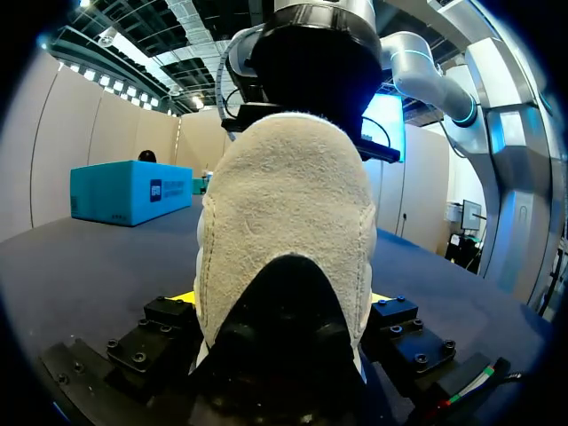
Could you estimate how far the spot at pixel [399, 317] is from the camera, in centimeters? Looks like 6.1 cm.
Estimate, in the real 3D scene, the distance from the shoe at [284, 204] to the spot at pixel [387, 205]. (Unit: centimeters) approx 245.5 cm
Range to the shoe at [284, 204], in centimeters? 5.4 cm, roughly.
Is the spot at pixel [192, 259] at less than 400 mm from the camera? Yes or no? Yes
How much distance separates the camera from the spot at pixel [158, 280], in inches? 6.0 in from the camera.
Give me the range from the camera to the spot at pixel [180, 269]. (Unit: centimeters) The spot at pixel [180, 269] sits about 18.8 cm away.
